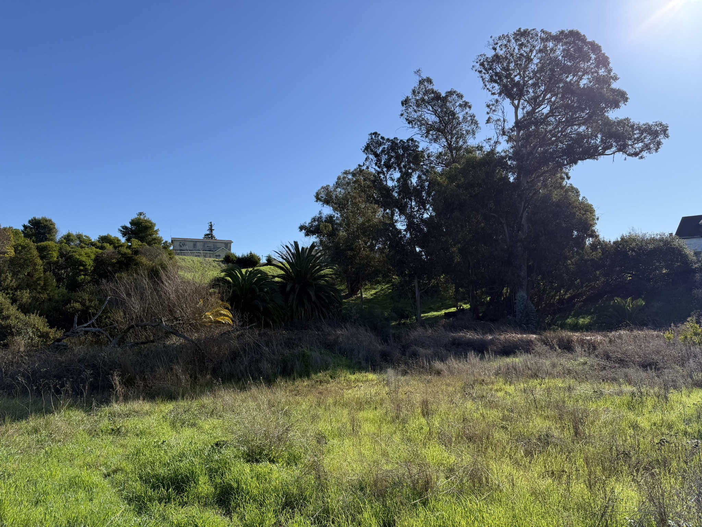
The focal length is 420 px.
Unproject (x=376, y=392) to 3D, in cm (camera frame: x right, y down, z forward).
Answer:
(48, 240, 776)

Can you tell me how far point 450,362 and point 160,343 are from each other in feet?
24.6

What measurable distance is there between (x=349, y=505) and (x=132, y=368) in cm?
747

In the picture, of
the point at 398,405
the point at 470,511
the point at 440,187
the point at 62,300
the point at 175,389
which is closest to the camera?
the point at 470,511

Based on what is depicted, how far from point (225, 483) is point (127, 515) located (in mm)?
796

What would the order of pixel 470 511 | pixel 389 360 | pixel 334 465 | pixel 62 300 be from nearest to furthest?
pixel 470 511
pixel 334 465
pixel 389 360
pixel 62 300

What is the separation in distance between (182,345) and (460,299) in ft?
59.4

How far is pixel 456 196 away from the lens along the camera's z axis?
64.9 feet

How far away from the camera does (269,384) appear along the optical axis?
9.19 metres

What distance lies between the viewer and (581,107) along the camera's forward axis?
780 inches

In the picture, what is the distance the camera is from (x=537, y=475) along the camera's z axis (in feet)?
12.1

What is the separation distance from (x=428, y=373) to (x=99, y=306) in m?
11.9

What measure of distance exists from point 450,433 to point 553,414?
5.69 feet

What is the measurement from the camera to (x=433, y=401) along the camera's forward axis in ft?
21.4

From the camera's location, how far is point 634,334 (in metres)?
13.4

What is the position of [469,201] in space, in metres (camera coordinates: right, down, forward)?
(5.71, -2.99, 20.12)

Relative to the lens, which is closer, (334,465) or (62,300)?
(334,465)

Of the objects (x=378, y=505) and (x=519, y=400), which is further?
(x=519, y=400)

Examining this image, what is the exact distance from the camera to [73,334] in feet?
37.6

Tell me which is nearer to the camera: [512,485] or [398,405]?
[512,485]

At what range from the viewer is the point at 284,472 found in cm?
389

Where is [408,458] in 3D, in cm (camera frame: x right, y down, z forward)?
(56, 192, 409)

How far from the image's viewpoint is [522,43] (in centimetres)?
2145
